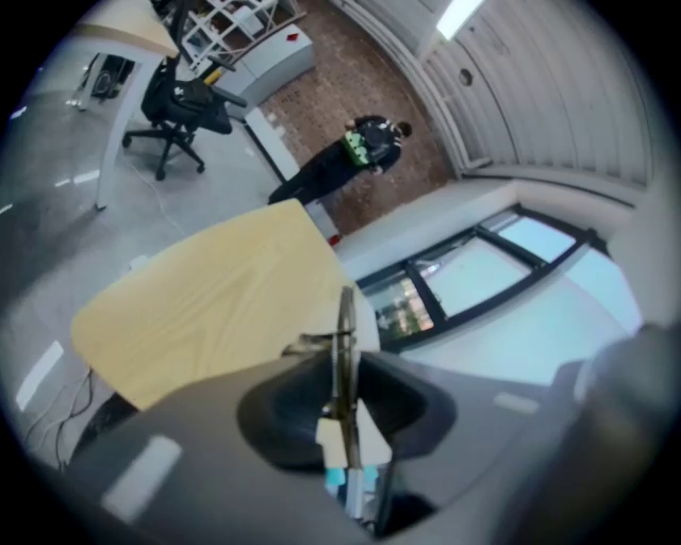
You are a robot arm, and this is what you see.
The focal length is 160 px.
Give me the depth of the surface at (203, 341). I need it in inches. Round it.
roughly 5 in
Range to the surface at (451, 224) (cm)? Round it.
roughly 141 cm
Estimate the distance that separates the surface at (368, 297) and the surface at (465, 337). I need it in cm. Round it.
roughly 111 cm
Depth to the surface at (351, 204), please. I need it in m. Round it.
roughly 2.45 m
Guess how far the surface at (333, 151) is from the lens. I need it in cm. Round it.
roughly 126 cm
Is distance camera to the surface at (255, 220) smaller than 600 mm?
yes
